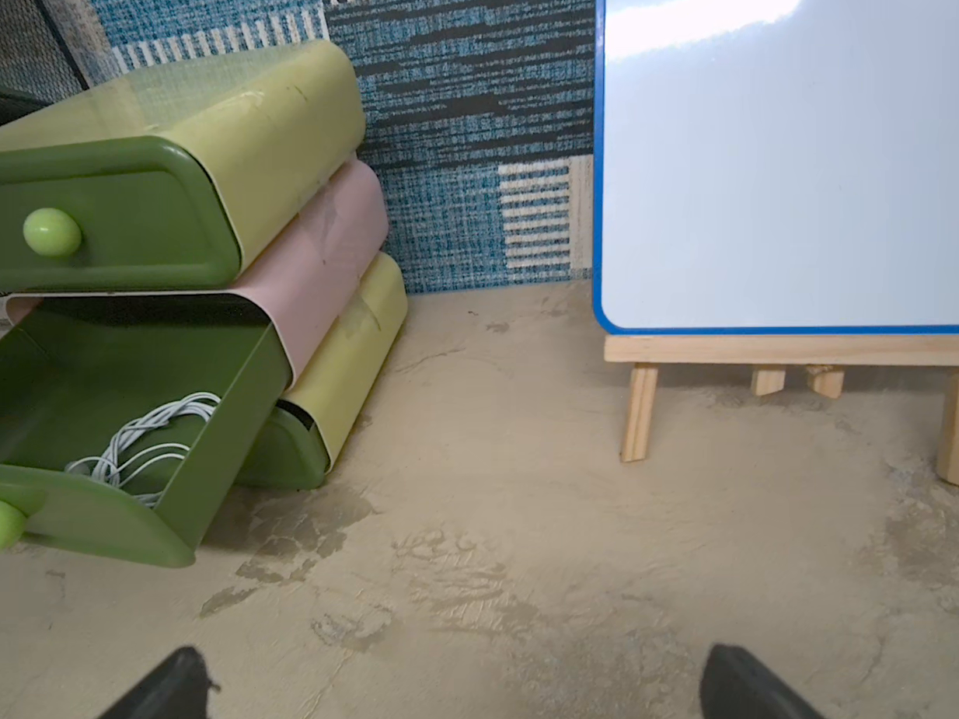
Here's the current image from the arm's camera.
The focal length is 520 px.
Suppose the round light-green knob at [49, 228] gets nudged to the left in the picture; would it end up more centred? No.
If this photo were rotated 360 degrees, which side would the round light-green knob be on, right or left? Left.
